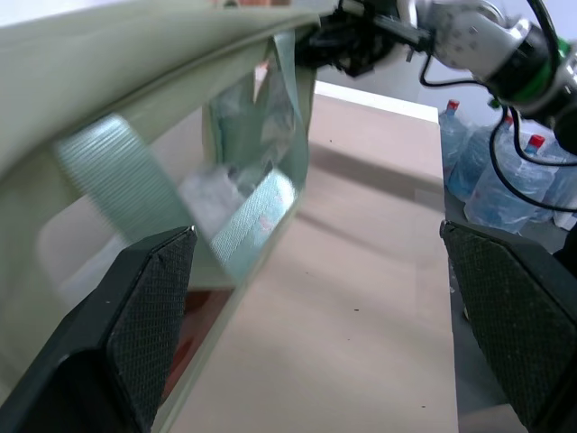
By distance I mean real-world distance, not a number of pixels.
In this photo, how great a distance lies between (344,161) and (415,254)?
0.168m

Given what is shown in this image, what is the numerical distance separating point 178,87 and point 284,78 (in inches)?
3.67

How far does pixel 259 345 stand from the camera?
0.212m

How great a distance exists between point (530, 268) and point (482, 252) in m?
0.014

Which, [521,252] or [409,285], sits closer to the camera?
[521,252]

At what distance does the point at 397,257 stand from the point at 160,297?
25.0cm

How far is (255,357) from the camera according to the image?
0.205m

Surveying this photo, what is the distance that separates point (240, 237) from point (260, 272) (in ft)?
0.238

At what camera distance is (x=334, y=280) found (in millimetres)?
264

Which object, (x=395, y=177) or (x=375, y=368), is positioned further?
(x=395, y=177)

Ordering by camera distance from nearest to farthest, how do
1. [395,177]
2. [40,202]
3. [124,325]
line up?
[124,325] < [40,202] < [395,177]

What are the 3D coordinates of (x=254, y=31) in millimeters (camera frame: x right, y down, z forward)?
(-17, -91, 177)

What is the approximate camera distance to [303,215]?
0.328 meters

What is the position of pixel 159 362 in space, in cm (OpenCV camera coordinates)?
(-2.7, 3.0, 7.2)

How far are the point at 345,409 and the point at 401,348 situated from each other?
0.188ft

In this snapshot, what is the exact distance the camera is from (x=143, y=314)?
0.068m

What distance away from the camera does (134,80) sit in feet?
0.402

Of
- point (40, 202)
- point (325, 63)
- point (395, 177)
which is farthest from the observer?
point (395, 177)

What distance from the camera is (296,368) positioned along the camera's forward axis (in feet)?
0.662

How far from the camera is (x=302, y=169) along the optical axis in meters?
0.258

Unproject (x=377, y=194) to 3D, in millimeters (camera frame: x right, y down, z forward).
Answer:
(93, -21, 376)

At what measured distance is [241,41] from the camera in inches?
6.68
